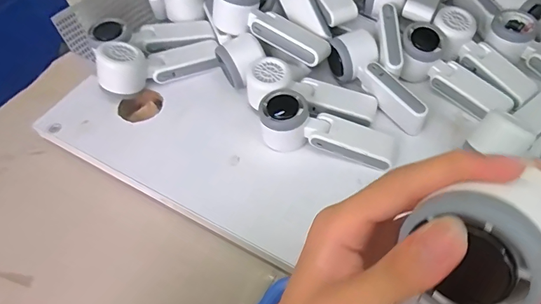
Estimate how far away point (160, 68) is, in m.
0.516
